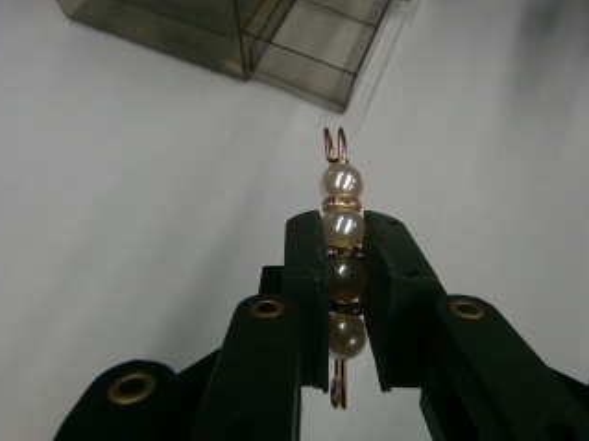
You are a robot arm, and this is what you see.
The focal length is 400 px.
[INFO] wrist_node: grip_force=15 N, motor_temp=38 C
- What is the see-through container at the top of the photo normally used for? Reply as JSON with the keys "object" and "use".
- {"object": "see-through container", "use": "holding and storing small items"}
- Estimate the distance between the camera and the pearl bead pin located at (340, 266).
- 9.2 centimetres
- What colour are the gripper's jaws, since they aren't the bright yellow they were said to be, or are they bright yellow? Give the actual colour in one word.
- Black
- What distance separates the spot at (421, 130) from the camera?
- 25.0 centimetres
- As seen in the photo, which lies farther from the camera: the spot at (172, 292) or the spot at (370, 76)?
- the spot at (370, 76)
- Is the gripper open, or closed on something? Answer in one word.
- Closed
- Give me the direct distance from the spot at (370, 76) to the pearl bead pin located at (340, 266).
- 20.6 centimetres
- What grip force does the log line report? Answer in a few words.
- 15 N
